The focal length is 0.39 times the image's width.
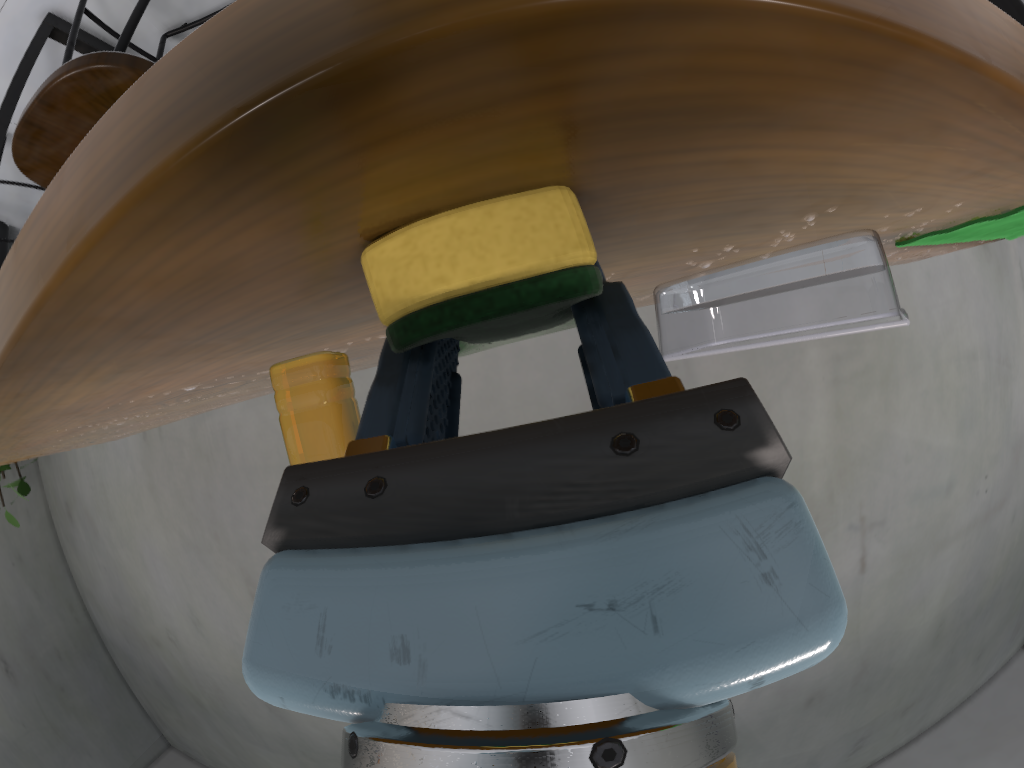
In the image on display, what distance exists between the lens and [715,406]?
6.2 centimetres

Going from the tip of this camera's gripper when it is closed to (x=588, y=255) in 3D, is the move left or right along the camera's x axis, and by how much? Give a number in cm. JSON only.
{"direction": "right", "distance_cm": 2.0}

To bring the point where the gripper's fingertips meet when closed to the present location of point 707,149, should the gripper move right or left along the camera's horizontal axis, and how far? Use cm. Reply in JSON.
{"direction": "right", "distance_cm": 5.0}

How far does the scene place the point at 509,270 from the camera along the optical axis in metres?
0.094

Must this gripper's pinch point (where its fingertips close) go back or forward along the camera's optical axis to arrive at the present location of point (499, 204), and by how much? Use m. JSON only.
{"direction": "back", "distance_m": 0.056}

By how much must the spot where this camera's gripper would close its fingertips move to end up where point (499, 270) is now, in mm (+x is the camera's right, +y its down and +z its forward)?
(-1, 6, -56)

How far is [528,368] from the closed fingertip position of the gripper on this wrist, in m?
0.461

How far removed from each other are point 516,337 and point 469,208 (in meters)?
0.073

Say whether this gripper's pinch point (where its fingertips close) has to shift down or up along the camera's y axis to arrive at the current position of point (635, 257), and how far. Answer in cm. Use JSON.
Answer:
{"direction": "up", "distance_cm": 3.4}

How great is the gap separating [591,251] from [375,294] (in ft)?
0.189

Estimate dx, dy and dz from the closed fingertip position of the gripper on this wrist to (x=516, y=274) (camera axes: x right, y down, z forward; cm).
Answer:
(0.3, 0.7, -5.5)

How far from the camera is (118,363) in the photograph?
12.8 cm

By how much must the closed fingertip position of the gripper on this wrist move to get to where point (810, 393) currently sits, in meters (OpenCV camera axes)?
(0.503, 0.049, 0.401)

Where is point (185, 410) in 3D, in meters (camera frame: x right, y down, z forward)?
(-0.486, 0.039, 0.464)

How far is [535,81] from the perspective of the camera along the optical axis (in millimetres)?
51

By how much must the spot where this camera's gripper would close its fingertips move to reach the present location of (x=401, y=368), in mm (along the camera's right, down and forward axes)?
(-29, 29, -42)

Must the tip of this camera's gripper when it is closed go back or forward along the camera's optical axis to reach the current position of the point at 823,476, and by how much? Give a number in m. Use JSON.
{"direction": "forward", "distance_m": 0.404}

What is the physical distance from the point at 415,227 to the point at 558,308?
1.70 inches

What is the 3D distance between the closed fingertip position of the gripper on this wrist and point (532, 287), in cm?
5.7

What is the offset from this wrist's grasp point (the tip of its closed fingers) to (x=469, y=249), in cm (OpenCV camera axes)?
(-0.9, 0.0, -5.5)
